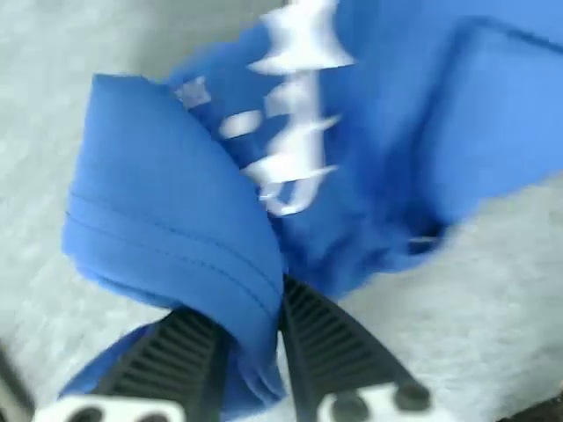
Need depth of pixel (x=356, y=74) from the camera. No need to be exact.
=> 162 millimeters.
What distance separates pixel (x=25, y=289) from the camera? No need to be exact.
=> 220 millimeters.
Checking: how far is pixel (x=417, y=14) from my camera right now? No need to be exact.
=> 162 millimeters.
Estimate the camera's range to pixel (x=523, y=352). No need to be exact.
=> 240 millimeters.
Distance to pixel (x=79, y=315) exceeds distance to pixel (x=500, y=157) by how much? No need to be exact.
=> 51 millimeters.
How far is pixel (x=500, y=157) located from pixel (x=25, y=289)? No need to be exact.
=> 251 millimeters.
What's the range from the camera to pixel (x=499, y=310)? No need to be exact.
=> 230 millimeters.
